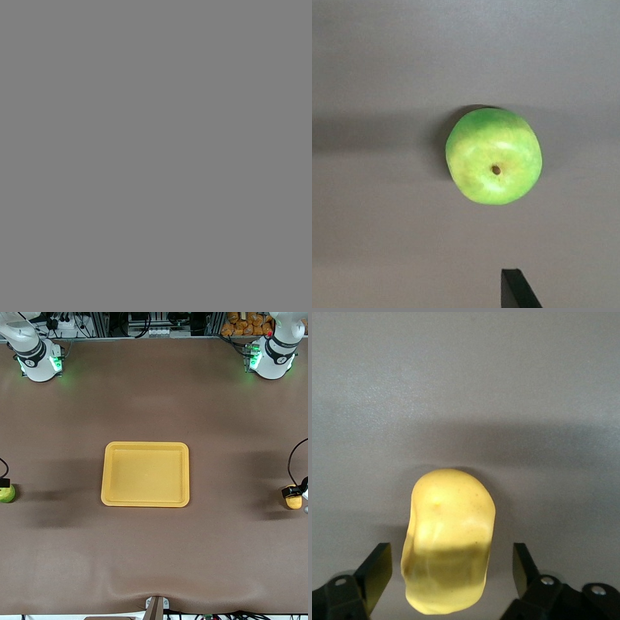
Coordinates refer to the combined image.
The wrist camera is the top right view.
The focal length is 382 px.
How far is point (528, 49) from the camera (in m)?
0.336
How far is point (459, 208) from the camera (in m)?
0.392
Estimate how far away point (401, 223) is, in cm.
39.7
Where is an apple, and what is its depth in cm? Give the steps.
Location: (494, 155)
Edge pixels: (478, 109), (509, 203)
Span in pixels = sqrt((509 - 478)^2 + (203 - 109)^2) = 99 px
True span: about 8.3 cm
Depth = focal length * true span / span in pixels = 382 * 8.3 / 99 = 32.0 cm
